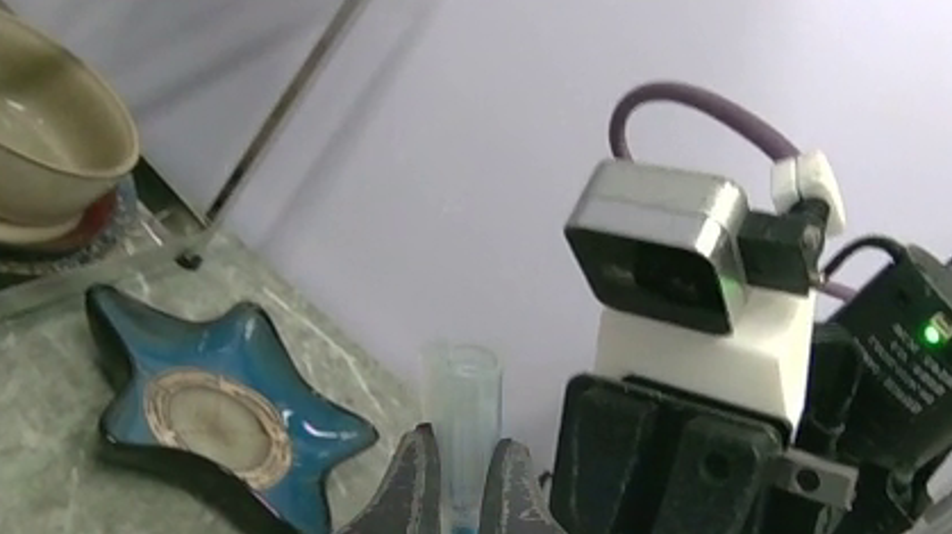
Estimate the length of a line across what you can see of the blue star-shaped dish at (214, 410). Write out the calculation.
Real size ≈ 17.8 cm
Edge pixels: (90, 326), (332, 466)
Size in the image = sqrt((332 - 90)^2 + (466 - 326)^2) = 280 px
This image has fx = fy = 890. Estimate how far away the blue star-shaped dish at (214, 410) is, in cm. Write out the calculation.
Distance = focal length * real size / size in the image = 890 * 17.8 / 280 = 56.6 cm
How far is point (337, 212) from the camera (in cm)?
83.7
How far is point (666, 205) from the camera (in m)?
0.213
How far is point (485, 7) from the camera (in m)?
0.753
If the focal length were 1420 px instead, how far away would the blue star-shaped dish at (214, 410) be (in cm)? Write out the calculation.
Distance = focal length * real size / size in the image = 1420 * 17.8 / 280 = 90.3 cm
